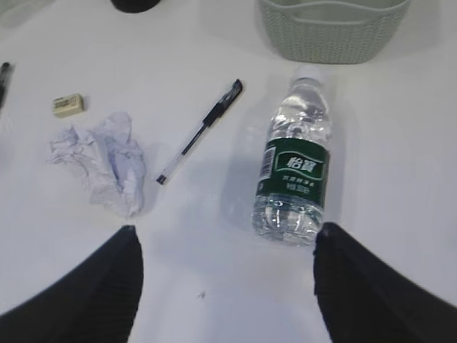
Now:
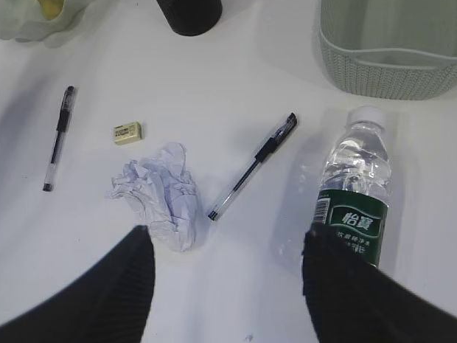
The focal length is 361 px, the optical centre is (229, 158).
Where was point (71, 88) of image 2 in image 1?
[6, 64]
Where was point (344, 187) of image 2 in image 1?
[288, 136]
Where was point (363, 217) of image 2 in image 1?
[306, 161]
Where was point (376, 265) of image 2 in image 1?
[320, 205]
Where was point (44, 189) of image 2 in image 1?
out of view
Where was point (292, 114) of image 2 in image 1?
[237, 80]
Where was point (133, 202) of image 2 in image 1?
[75, 168]
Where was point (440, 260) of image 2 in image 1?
[379, 203]
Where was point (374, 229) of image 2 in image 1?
[317, 171]
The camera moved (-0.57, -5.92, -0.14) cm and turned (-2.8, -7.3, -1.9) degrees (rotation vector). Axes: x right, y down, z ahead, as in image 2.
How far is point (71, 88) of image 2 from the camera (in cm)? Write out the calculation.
In image 1: (6, 64)
Lens distortion: small
Corrected for the turn = (6, 64) rotated by (2.8, 7.3, 1.9) degrees = (66, 46)
Parallax in y = 46 - 88 = -42 px
Pixels from centre = 46 - 158 = -112 px
Depth = (focal length · move down - pixels from centre · move ahead) / parallax = (361 · (-5.92) - (-112) · (-0.14)) / (-42) = (-2137.12 - 15.68) / (-42) = -2152.8 / (-42) = 51.3 cm
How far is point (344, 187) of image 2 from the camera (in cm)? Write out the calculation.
In image 1: (288, 136)
Lens distortion: small
Corrected for the turn = (288, 136) rotated by (2.8, 7.3, 1.9) degrees = (338, 120)
Parallax in y = 120 - 187 = -67 px
Pixels from centre = 120 - 158 = -38 px
Depth = (focal length · move down - pixels from centre · move ahead) / parallax = (361 · (-5.92) - (-38) · (-0.14)) / (-67) = (-2137.12 - 5.32) / (-67) = -2142.44 / (-67) = 32.0 cm
